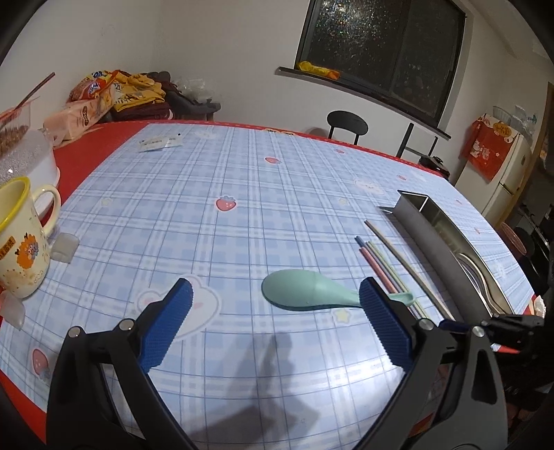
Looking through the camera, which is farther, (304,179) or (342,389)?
(304,179)

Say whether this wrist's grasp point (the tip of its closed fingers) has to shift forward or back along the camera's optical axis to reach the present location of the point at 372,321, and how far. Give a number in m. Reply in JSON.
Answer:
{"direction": "back", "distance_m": 0.039}

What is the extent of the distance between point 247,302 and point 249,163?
0.815 feet

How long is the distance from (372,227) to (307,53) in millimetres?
1283

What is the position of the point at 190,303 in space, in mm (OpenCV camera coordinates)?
(-47, 44, 104)

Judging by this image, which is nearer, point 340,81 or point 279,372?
point 279,372

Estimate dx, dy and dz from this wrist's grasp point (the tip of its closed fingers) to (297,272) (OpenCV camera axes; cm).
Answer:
(1.8, 0.9, 5.1)

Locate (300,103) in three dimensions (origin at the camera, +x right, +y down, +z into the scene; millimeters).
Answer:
(142, -716, 1141)

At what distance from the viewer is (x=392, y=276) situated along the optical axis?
21.2cm

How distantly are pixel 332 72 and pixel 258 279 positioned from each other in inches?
51.04

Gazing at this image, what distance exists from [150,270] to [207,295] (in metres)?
0.06

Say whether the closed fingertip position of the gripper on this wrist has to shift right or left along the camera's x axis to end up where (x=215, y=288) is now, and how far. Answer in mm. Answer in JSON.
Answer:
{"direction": "left", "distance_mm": 51}

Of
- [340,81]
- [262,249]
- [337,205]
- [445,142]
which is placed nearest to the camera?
[262,249]

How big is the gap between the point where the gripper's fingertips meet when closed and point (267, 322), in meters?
0.05

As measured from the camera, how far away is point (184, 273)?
0.549 feet

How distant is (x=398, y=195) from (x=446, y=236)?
0.14 m

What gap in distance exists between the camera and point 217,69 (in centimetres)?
93.6

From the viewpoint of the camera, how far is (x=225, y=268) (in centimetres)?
18.2

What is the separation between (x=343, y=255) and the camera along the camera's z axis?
0.737 feet

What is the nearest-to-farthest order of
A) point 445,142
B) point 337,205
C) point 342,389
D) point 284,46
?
point 342,389 < point 337,205 < point 284,46 < point 445,142

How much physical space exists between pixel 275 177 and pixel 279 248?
5.91 inches

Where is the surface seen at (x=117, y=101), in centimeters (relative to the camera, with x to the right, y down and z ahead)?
(-55.1, -41.7, 49.1)

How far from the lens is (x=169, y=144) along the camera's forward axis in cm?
35.1

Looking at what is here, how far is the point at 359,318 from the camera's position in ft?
0.54

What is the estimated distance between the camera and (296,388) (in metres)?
0.11

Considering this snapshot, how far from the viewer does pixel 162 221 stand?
0.21 m

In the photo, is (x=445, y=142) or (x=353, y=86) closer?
(x=353, y=86)
